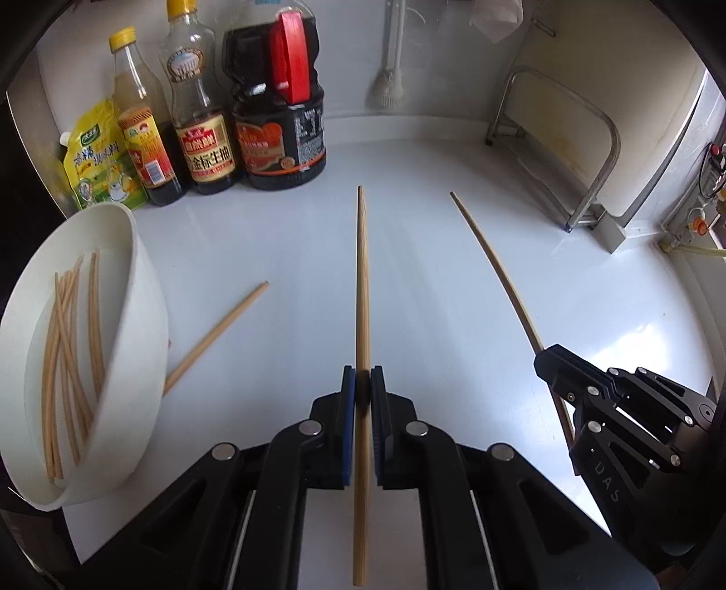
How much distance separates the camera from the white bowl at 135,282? Approximately 5.1 in
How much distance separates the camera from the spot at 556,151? Approximately 10.5 in
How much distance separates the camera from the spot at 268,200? Approximately 11.1 in
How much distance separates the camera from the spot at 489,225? Approximately 11.0 in
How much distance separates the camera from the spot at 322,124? Approximately 10.1 in
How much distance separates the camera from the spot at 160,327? Approximately 6.6 in
